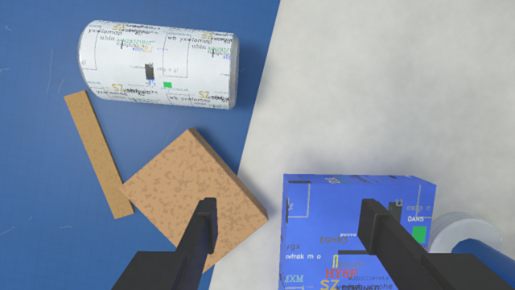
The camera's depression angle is 81 degrees.
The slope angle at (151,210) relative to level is 0 degrees.
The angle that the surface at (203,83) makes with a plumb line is 65 degrees.
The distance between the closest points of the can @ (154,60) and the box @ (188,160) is 2.2 centimetres.
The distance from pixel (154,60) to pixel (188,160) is 9.6 centimetres.
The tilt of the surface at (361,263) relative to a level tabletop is 0 degrees.
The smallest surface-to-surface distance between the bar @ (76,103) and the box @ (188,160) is 0.8 centimetres.
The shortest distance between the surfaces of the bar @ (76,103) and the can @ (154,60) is 3.3 centimetres.
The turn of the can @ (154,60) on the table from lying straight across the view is 4 degrees.
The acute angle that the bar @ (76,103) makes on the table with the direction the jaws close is 73 degrees.
